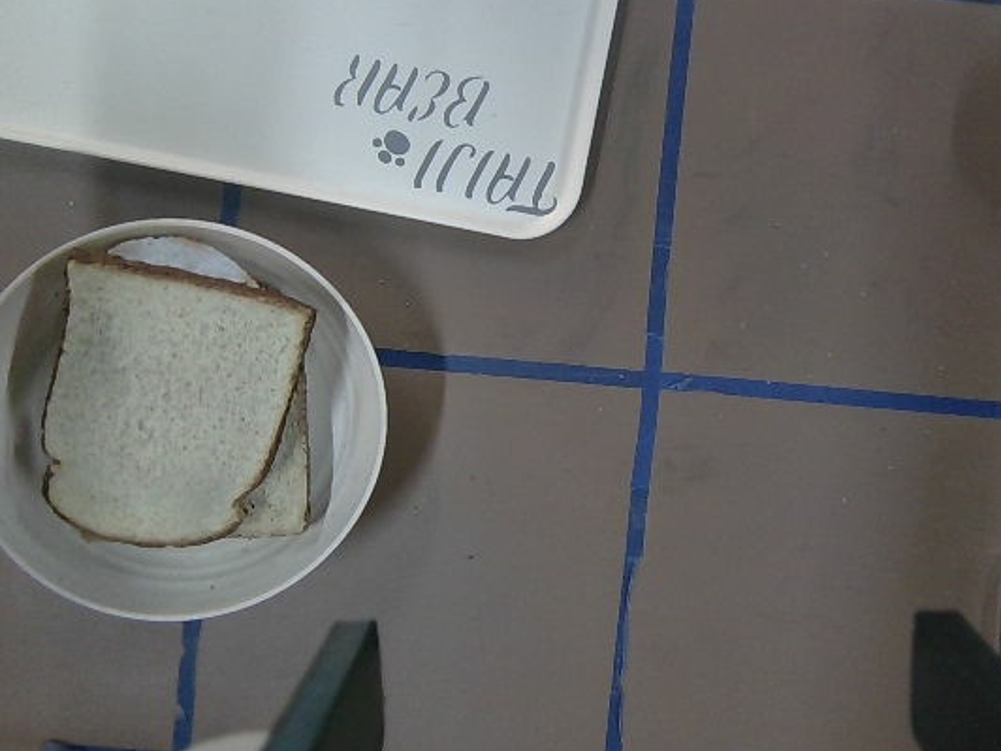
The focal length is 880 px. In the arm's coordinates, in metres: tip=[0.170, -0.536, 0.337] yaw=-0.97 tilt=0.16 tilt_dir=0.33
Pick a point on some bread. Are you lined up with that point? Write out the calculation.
Bread: pixel (177, 371)
Spot straight below the gripper: (574, 450)
Gap right in the image: about -0.201 m
Gap up in the image: about 0.049 m
Image right, in the arm's axes = (cos(yaw), sin(yaw)) = (cos(-0.97), sin(-0.97)) = (0.565, -0.825)
Image up, in the arm's axes = (-sin(yaw), cos(yaw)) = (0.825, 0.565)
Move = gap right * image right + gap up * image up = -0.201 * (0.565, -0.825) + 0.049 * (0.825, 0.565) = (-0.073, 0.194) m
Target = tip + move = (0.170, -0.536) + (-0.073, 0.194) = (0.097, -0.342) m
Distance to move = sqrt((-0.073)^2 + 0.194^2) = 0.207 m
Lined up (within 0.02 m)? 0.207 >= 0.02, so no
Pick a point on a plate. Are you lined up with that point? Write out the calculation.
Plate: pixel (226, 575)
Spot straight below the gripper: (574, 450)
Gap right in the image: about -0.191 m
Gap up in the image: about -0.062 m
Image right, in the arm's axes = (cos(yaw), sin(yaw)) = (cos(-0.97), sin(-0.97)) = (0.565, -0.825)
Image up, in the arm's axes = (-sin(yaw), cos(yaw)) = (0.825, 0.565)
Move = gap right * image right + gap up * image up = -0.191 * (0.565, -0.825) + (-0.062) * (0.825, 0.565) = (-0.159, 0.123) m
Target = tip + move = (0.170, -0.536) + (-0.159, 0.123) = (0.011, -0.413) m
Distance to move = sqrt((-0.159)^2 + 0.123^2) = 0.201 m
Lined up (within 0.02 m)? 0.201 >= 0.02, so no
